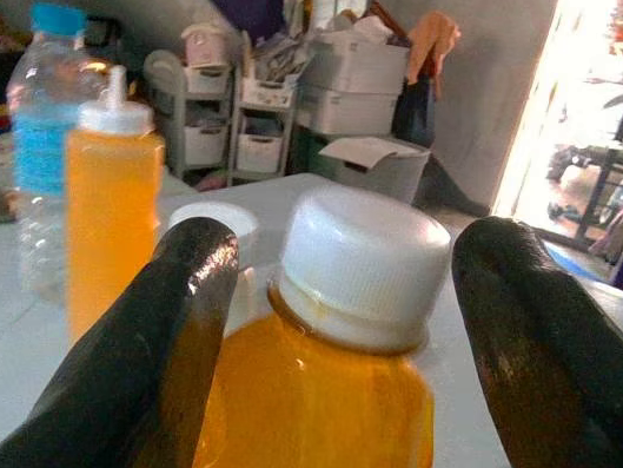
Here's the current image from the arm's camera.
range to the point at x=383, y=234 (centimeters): 8
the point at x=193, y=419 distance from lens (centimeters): 7
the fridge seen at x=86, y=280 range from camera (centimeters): not in view
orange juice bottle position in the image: x=322, y=414
